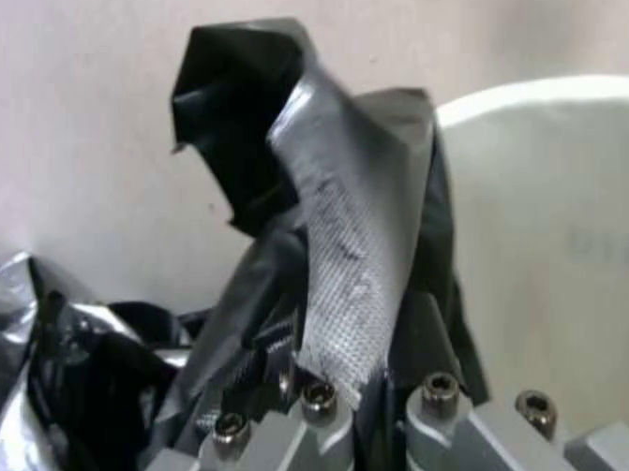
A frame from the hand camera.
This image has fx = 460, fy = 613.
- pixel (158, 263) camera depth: 57 cm
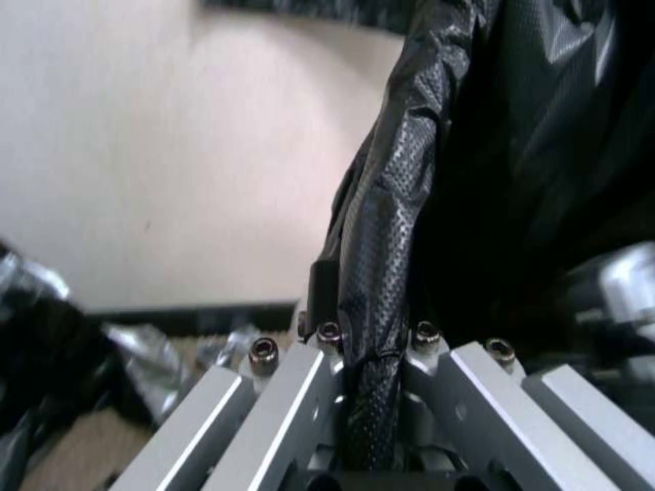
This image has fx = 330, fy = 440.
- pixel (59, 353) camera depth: 37 cm
